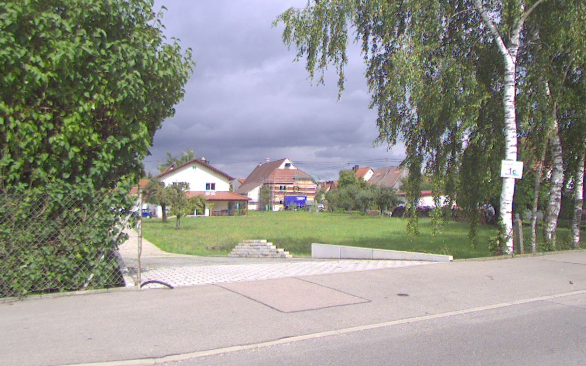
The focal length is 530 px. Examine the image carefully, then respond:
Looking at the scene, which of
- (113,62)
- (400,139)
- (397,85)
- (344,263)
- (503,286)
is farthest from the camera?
(400,139)

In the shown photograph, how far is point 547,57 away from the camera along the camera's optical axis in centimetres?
1399

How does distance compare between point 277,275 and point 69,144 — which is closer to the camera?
point 69,144

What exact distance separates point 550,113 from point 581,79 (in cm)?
103

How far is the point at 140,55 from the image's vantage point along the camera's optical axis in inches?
259

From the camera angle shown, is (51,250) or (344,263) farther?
(344,263)

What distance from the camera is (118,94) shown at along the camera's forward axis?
661 centimetres

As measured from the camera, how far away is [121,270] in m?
7.56

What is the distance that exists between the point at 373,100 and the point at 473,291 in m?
8.43

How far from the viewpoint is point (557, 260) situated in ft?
34.7

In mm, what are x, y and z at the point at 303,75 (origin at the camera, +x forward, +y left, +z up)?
(13537, -247, 2630)

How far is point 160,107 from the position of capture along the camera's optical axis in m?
7.71

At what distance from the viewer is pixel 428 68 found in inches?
599

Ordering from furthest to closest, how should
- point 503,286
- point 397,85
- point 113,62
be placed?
point 397,85 → point 503,286 → point 113,62

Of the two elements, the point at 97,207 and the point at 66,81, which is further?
the point at 97,207

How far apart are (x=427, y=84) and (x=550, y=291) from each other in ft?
21.9

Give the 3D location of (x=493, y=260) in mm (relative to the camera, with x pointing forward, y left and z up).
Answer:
(10459, -3857, -1445)

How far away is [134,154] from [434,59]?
787 centimetres

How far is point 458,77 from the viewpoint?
605 inches

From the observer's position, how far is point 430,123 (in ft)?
46.7

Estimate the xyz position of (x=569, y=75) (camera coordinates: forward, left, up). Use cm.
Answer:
(1458, -740, 276)

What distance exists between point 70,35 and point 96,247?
2.63 meters

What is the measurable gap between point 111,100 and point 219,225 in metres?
39.8
